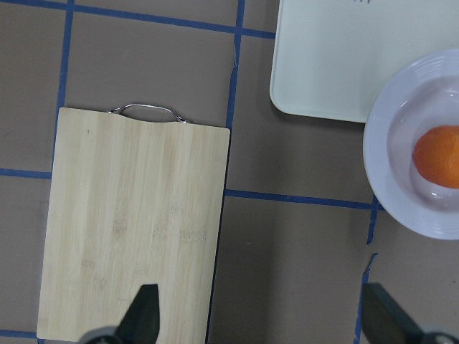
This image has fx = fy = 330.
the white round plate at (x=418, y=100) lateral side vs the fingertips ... right
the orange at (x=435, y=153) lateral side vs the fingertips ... right
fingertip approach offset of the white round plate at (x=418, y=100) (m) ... 0.257
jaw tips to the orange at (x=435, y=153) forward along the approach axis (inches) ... 9.0
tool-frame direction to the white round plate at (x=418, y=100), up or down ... up
